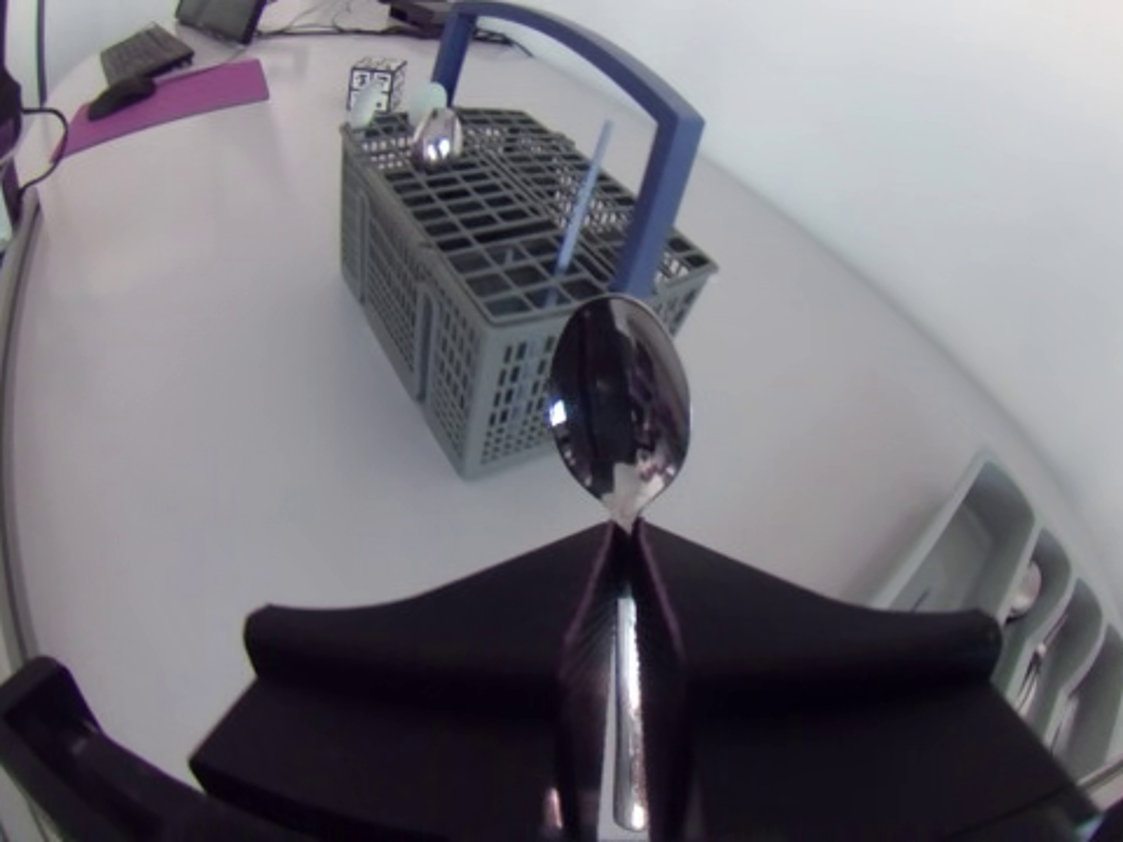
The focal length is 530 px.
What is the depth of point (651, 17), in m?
0.726
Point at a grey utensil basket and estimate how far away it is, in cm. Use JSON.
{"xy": [452, 232], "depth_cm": 24.2}
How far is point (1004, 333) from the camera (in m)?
0.563
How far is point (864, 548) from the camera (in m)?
0.349
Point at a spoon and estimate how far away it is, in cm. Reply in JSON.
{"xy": [618, 387], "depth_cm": 9.9}
